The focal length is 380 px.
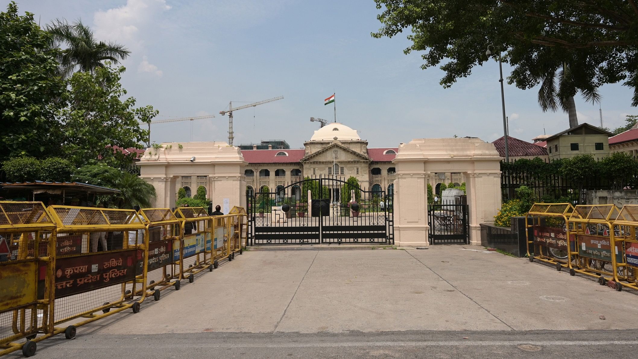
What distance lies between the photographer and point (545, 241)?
10.5 m

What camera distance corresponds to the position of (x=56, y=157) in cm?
1673

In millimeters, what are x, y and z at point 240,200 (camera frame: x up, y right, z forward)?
(-854, -3156, 15258)

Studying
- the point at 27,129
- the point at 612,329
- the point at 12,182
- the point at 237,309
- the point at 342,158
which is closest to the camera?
the point at 612,329

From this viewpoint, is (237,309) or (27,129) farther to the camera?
(27,129)

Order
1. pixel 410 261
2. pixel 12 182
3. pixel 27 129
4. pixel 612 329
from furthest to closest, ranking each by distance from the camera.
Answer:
pixel 27 129
pixel 12 182
pixel 410 261
pixel 612 329

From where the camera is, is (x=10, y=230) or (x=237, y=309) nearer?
(x=10, y=230)

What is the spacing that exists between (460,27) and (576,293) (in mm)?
10014

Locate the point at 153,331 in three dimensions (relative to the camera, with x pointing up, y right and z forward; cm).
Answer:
(-219, -238, 547)

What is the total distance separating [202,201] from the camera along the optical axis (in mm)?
21469

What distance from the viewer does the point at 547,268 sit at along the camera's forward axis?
32.2 feet

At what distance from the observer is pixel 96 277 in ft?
18.7

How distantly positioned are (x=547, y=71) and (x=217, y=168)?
1690cm

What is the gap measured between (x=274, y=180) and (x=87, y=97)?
171 ft

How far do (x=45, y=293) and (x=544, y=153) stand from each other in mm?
37740

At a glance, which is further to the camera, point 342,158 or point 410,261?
point 342,158

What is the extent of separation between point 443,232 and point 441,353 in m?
12.7

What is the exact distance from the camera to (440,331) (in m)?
5.21

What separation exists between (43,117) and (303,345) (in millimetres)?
18398

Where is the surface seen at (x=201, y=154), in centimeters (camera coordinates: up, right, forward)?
(103, -482, 1554)

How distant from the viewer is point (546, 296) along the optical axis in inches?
276

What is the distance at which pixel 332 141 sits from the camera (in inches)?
2803

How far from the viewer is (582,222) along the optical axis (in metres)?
8.63
